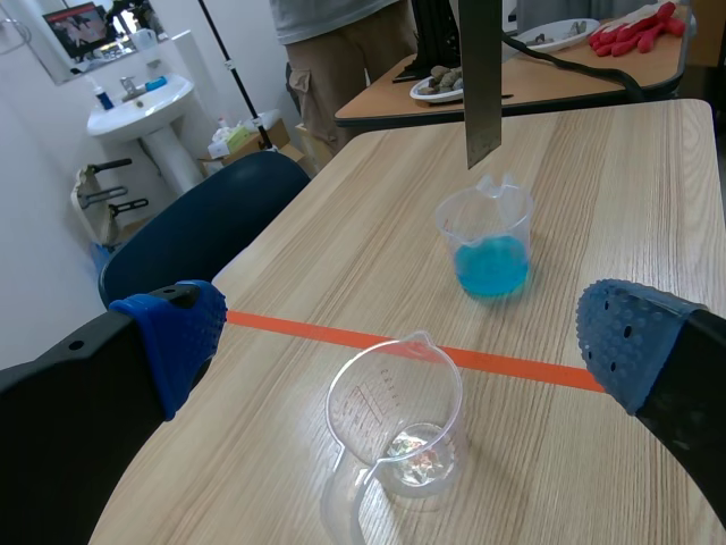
> Check if point column 167, row 44 is closer to camera than point column 594, row 145.
no
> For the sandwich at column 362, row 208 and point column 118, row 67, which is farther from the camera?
No sandwich in view, so I can't say.
> how far away is point column 146, row 118 from point column 405, row 450
Report lengths in m.
2.31m
> Give a pixel on the person, and its distance along the optical axis in m.
column 342, row 47, 1.27m
> I'm wondering how far the counter at column 635, row 170 is from point column 52, row 307. Report lengths in m.
1.91m
